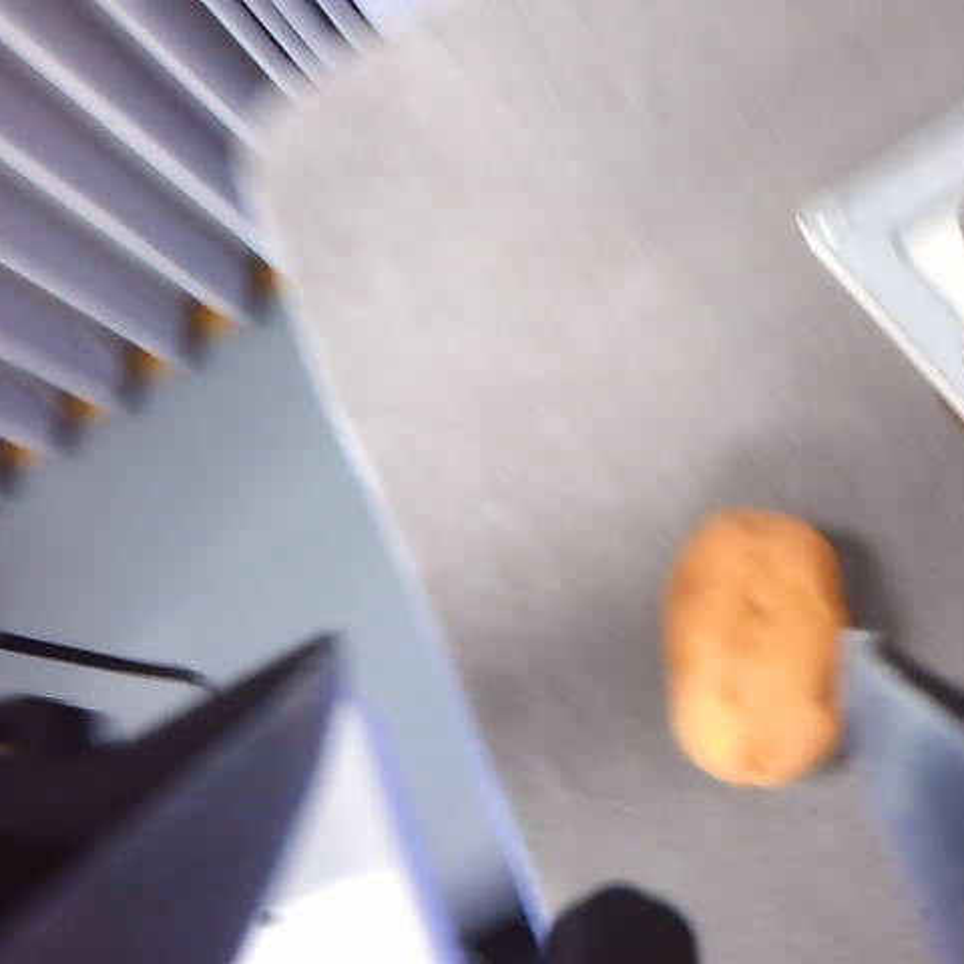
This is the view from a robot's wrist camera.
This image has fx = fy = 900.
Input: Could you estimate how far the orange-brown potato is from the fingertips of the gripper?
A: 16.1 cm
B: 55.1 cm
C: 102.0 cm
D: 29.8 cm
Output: A
